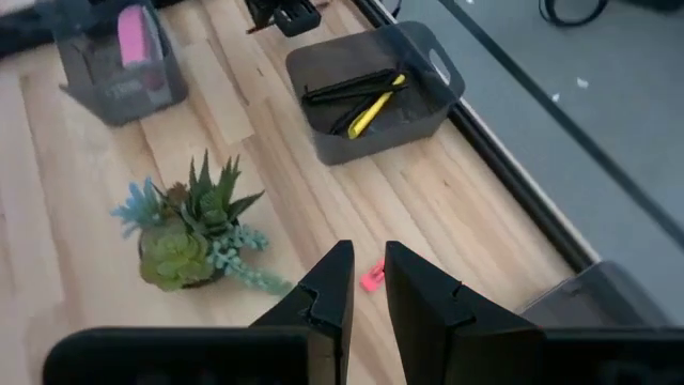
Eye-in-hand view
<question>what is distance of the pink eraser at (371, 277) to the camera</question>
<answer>40 centimetres</answer>
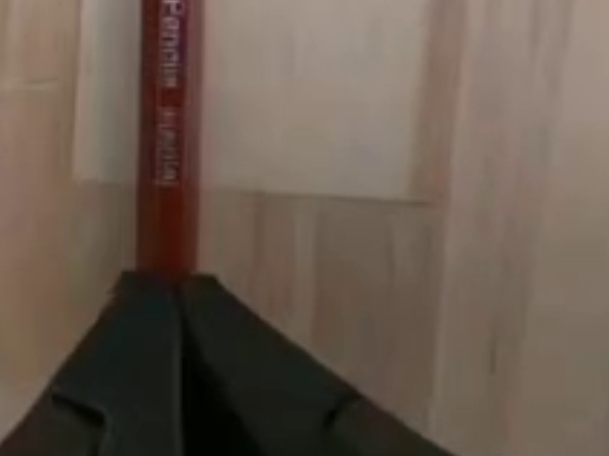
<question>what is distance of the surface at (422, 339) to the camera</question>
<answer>12 centimetres</answer>
